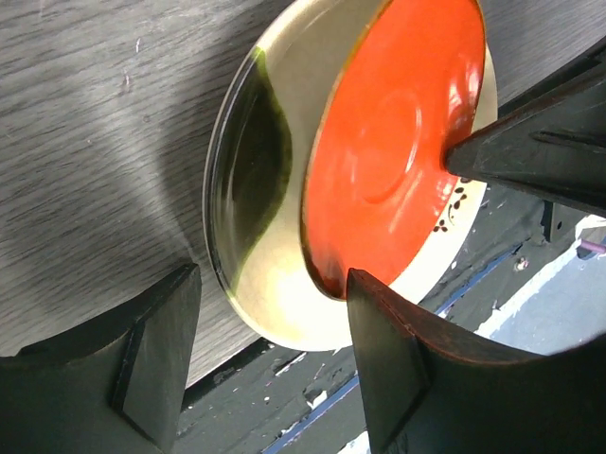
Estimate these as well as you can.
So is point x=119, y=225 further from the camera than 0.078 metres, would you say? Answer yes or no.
Yes.
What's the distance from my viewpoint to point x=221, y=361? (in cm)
About 17.2 centimetres.
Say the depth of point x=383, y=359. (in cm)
Around 9.9 centimetres.
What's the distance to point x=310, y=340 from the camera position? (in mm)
Approximately 171 millimetres.
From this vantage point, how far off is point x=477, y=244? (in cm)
Point x=477, y=244 sits about 26.4 centimetres away.
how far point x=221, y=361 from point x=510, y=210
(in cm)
It comes to 21.0 centimetres.
